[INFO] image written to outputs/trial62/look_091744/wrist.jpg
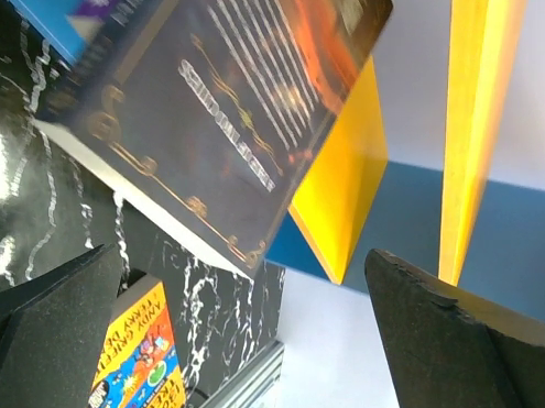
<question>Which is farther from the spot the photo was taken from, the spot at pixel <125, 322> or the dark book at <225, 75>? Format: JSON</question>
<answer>{"estimate": "spot at pixel <125, 322>"}</answer>
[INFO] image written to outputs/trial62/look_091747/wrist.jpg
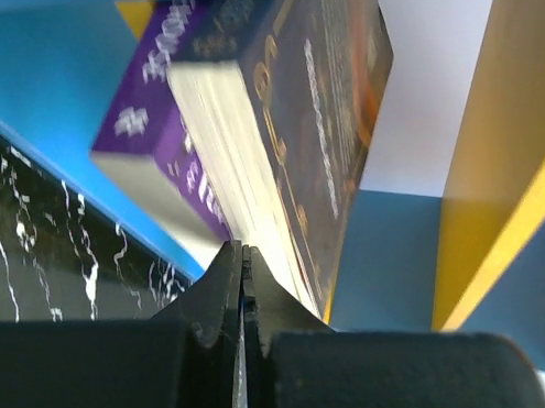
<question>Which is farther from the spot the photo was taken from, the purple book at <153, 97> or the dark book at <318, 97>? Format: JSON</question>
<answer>{"estimate": "dark book"}</answer>
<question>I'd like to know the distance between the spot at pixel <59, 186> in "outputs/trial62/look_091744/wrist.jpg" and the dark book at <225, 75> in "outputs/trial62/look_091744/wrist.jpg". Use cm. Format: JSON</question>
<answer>{"estimate_cm": 21.7}</answer>
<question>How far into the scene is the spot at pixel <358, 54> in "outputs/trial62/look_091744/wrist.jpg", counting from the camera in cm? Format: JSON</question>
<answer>{"estimate_cm": 28.8}</answer>
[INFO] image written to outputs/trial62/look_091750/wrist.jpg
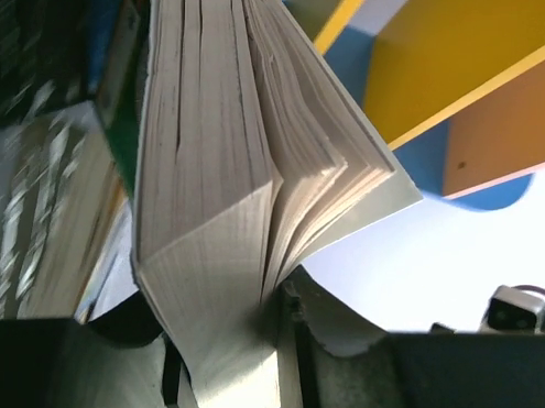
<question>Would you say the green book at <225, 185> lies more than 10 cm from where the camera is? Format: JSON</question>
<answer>{"estimate": false}</answer>
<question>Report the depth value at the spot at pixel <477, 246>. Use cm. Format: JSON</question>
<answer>{"estimate_cm": 80.3}</answer>
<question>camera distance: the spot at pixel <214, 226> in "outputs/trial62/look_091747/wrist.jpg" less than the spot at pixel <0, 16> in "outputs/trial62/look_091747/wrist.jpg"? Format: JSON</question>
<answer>{"estimate": true}</answer>
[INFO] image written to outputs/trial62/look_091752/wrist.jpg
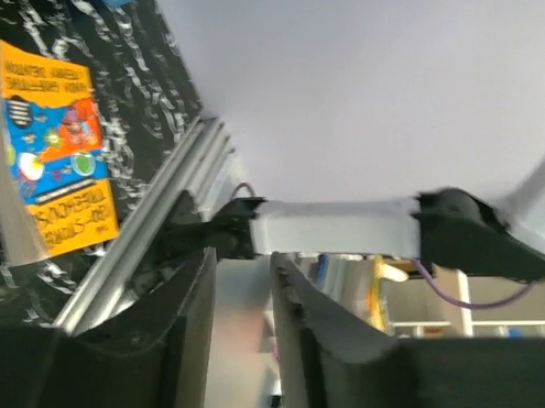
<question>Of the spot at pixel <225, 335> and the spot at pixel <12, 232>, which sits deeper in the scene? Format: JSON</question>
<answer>{"estimate": "spot at pixel <225, 335>"}</answer>
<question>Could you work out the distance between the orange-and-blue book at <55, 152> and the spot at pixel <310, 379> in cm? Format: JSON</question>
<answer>{"estimate_cm": 42.3}</answer>
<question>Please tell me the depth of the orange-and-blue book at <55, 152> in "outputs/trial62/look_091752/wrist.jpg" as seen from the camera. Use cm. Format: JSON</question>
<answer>{"estimate_cm": 41.6}</answer>
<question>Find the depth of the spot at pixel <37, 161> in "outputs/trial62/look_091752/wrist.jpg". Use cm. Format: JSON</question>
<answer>{"estimate_cm": 39.4}</answer>
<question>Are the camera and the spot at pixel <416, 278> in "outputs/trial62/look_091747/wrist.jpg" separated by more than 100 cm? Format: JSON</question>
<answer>{"estimate": false}</answer>
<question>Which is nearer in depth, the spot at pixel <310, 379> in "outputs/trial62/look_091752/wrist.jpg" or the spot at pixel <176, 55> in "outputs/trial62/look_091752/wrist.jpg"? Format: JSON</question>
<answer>{"estimate": "spot at pixel <310, 379> in \"outputs/trial62/look_091752/wrist.jpg\""}</answer>
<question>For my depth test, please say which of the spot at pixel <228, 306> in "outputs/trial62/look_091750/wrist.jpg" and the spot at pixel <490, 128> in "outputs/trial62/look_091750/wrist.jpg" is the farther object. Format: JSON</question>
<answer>{"estimate": "spot at pixel <490, 128> in \"outputs/trial62/look_091750/wrist.jpg\""}</answer>
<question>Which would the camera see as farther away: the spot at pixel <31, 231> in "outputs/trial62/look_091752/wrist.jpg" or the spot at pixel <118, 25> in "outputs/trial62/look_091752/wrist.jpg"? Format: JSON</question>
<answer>{"estimate": "spot at pixel <118, 25> in \"outputs/trial62/look_091752/wrist.jpg\""}</answer>
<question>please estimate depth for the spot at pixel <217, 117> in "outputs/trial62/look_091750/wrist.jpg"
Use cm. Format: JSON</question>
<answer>{"estimate_cm": 9.5}</answer>
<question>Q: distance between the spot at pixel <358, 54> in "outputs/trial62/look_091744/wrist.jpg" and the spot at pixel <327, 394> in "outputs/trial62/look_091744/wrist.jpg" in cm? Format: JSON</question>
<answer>{"estimate_cm": 71.7}</answer>
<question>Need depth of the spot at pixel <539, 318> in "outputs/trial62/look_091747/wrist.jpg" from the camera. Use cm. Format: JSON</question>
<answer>{"estimate_cm": 50.0}</answer>
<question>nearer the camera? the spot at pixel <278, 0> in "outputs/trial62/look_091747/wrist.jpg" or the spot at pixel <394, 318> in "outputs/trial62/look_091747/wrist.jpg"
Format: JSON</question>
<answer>{"estimate": "spot at pixel <278, 0> in \"outputs/trial62/look_091747/wrist.jpg\""}</answer>
